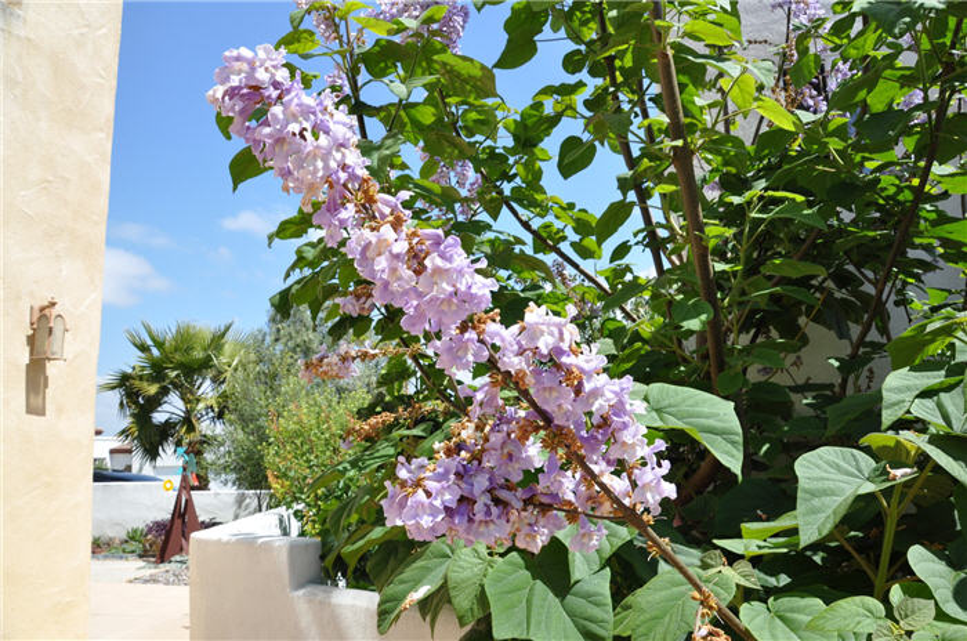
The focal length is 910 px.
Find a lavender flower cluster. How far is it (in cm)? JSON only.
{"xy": [457, 340], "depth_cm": 89.9}
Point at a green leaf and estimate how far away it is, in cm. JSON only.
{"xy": [696, 420], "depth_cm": 113.1}
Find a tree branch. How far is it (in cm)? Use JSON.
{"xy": [908, 217], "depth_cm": 153.2}
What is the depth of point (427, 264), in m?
0.873
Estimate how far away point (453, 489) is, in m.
0.937
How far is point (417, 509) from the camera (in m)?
0.927
